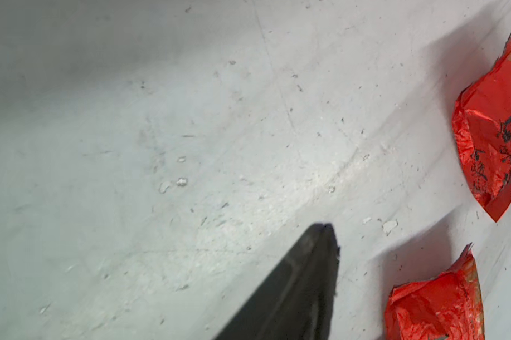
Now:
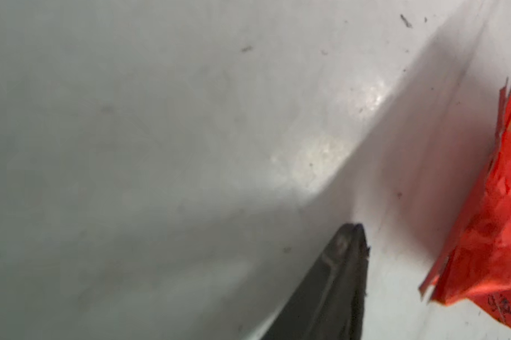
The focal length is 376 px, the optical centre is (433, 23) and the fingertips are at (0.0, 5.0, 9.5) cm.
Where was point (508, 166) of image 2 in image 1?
[500, 75]
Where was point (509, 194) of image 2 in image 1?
[496, 91]
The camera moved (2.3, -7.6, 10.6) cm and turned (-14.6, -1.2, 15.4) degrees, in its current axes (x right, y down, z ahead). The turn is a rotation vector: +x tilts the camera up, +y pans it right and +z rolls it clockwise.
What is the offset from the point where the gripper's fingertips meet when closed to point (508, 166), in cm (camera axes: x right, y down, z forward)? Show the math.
Match in image 1: (500, 75)
Lens distortion: small
Without the rotation = (500, 75) rotated by (14.6, 1.2, -15.4) degrees = (507, -41)
Shift in y = -41 - 166 = -207 px
Pixels from centre = -41 - 23 = -64 px
Depth = (focal length × move down - pixels from centre × move ahead) / shift = (376 × (-7.6) - (-64) × 10.6) / (-207) = (-2857.6 - (-678.4)) / (-207) = -2179.2 / (-207) = 10.5 cm
Right of the camera ≈ 2.1 cm
Down from the camera ≈ 3.7 cm
Offset = (right, down, depth) - fingertips = (2.1, 3.7, 10.5) - (0.0, 5.0, 9.5) = (2.1, -1.3, 1.0) cm
If I closed now, would that point be between the fingertips? maybe
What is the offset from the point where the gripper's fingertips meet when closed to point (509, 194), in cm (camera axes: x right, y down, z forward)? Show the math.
Match in image 1: (496, 91)
Lens distortion: small
Without the rotation = (496, 91) rotated by (14.6, 1.2, -15.4) degrees = (507, -25)
Shift in y = -25 - 194 = -219 px
Pixels from centre = -25 - 23 = -48 px
Depth = (focal length × move down - pixels from centre × move ahead) / shift = (376 × (-7.6) - (-48) × 10.6) / (-219) = (-2857.6 - (-508.8)) / (-219) = -2348.8 / (-219) = 10.7 cm
Right of the camera ≈ 2.2 cm
Down from the camera ≈ 4.5 cm
Offset = (right, down, depth) - fingertips = (2.2, 4.5, 10.7) - (0.0, 5.0, 9.5) = (2.2, -0.5, 1.2) cm
If I closed now, would that point be between the fingertips? maybe
